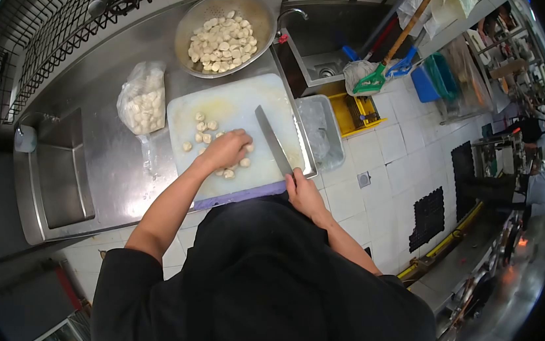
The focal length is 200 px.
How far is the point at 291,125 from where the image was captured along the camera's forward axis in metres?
0.614

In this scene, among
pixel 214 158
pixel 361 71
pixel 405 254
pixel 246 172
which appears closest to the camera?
pixel 214 158

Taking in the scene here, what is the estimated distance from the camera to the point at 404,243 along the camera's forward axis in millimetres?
1560

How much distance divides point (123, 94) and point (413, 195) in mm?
2200

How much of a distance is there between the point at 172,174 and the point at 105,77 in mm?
558

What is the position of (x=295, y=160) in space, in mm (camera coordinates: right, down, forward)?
(69, -29, 599)

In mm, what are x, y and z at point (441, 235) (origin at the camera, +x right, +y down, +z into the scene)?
(1901, 751, 1572)

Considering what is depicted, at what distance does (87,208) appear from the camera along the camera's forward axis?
2.972 feet

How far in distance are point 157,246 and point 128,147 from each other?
0.450 m

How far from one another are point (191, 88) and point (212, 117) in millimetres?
160

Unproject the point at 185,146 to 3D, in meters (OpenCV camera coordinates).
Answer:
(-0.263, -0.071, 0.568)

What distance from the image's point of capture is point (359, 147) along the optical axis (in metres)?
1.559

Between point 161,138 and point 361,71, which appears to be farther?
point 361,71

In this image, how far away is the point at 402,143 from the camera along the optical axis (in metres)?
1.577

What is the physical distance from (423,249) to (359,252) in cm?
188.1

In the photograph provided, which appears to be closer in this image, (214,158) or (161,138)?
(214,158)

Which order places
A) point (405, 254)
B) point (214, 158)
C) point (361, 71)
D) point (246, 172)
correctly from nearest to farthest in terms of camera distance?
point (214, 158), point (246, 172), point (361, 71), point (405, 254)

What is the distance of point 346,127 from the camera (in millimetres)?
1404

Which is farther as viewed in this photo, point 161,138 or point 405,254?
point 405,254

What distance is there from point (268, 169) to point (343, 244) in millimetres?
297

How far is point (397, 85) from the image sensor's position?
1.525 m

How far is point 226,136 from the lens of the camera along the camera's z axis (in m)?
0.509

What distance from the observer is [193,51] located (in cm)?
53.5
